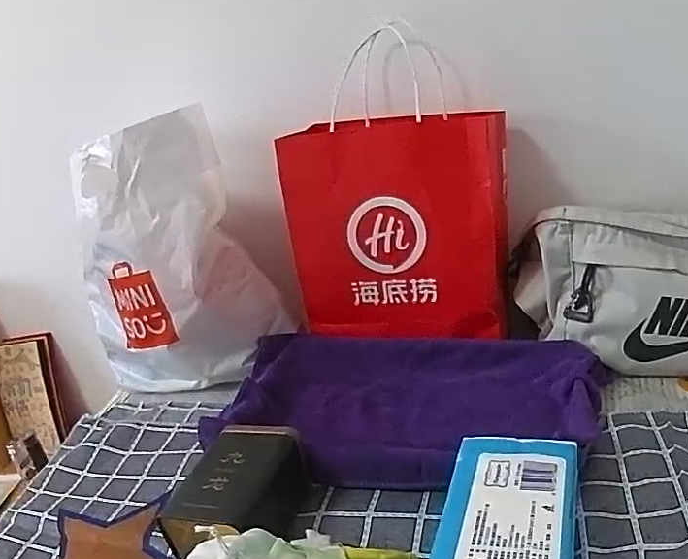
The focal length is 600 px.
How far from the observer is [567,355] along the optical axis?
23.01 inches

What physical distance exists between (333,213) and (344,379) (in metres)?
0.183

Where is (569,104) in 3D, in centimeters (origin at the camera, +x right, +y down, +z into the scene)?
(24.9, -21.8, 65.6)

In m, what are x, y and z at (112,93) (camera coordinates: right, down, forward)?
(-0.351, -0.285, 0.812)

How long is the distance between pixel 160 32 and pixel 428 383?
0.602m

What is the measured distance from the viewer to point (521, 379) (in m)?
0.598

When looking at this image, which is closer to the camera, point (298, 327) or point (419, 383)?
point (419, 383)

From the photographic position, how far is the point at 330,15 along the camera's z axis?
0.699 m

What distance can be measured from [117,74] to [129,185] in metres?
0.298

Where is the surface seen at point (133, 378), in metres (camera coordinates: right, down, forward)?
(-0.278, 0.111, 0.742)

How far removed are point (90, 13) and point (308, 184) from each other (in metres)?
0.488

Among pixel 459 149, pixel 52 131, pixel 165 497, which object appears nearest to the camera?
pixel 165 497

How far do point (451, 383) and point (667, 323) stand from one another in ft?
0.777

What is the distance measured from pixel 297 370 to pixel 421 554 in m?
0.305

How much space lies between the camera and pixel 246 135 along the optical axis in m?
0.778

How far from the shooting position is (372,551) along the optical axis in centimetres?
37.5

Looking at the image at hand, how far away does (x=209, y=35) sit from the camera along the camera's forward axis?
74.7 cm

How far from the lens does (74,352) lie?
0.998 meters

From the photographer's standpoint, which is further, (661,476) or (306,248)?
(306,248)

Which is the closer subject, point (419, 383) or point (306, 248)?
point (419, 383)

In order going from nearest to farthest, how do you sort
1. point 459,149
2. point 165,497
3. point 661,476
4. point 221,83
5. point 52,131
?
point 661,476 → point 165,497 → point 459,149 → point 221,83 → point 52,131

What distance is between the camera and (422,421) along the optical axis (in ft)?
1.845

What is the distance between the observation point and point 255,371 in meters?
0.668
